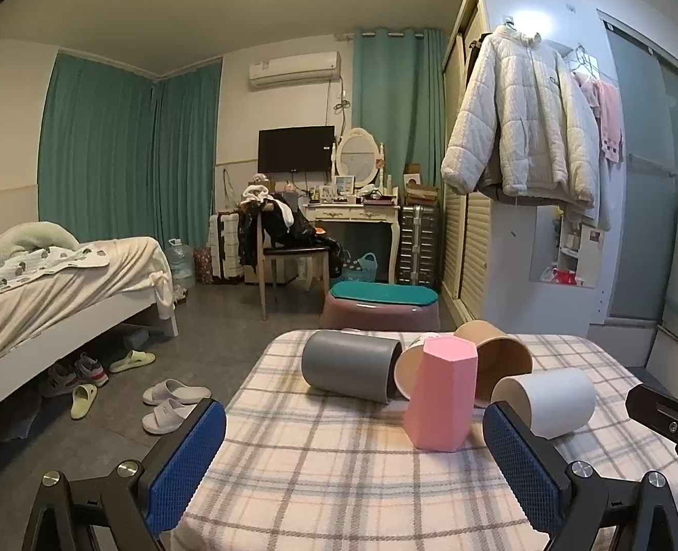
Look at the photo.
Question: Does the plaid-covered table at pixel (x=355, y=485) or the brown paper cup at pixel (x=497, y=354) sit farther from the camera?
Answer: the brown paper cup

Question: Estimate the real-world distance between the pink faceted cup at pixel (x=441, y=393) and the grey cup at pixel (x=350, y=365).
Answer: around 10.8 cm

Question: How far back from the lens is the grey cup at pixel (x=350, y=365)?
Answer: around 31.8 cm

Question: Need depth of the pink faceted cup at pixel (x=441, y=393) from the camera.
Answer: around 23.9 cm

